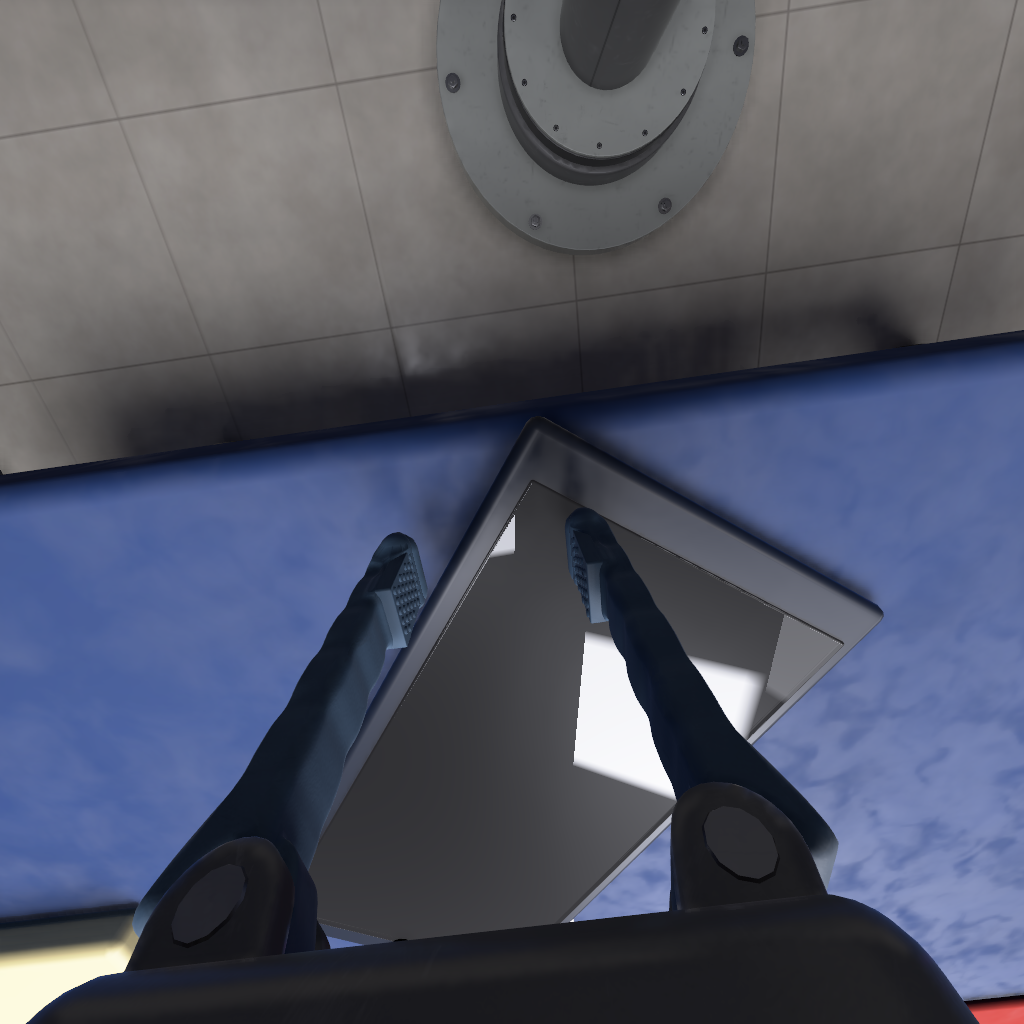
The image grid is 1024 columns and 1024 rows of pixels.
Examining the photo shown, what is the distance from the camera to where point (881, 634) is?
23.5 cm

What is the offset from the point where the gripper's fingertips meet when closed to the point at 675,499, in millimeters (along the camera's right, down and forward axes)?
(83, -25, 13)

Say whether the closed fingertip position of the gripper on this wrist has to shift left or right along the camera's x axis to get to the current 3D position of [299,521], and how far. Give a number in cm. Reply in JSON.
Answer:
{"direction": "left", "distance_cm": 9.6}

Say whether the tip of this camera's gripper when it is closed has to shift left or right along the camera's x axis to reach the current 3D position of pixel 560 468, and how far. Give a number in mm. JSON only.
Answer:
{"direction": "right", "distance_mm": 29}

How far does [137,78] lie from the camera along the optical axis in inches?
28.24

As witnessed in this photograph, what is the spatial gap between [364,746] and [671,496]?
0.221 meters

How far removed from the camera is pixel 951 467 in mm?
199

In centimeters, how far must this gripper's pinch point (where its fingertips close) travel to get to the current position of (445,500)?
4.1

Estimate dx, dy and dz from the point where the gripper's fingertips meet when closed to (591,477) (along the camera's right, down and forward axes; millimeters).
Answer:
(43, -35, 7)

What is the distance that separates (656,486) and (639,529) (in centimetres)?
2.2

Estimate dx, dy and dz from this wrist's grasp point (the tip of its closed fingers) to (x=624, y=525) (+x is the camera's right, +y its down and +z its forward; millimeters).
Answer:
(60, -13, 16)

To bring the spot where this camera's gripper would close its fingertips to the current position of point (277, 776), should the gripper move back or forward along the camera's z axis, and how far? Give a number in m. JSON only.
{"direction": "back", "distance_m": 0.096}

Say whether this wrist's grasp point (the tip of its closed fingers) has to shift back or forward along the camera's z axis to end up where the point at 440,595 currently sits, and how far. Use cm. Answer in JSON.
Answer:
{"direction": "forward", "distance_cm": 2.8}

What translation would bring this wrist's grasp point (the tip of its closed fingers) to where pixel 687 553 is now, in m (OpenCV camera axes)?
(0.093, 0.001, 0.023)

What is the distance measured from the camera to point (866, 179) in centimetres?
80.3

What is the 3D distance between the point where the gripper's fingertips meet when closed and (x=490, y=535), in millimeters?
18

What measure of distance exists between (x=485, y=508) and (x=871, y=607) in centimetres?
21.0

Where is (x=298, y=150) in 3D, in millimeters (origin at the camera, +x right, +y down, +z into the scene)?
(-397, -673, 760)

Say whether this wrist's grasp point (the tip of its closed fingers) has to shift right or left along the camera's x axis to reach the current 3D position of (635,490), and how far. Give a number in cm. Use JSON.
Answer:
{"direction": "right", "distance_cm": 6.4}

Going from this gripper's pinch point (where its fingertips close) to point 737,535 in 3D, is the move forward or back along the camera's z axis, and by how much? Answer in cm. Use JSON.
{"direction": "forward", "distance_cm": 2.1}
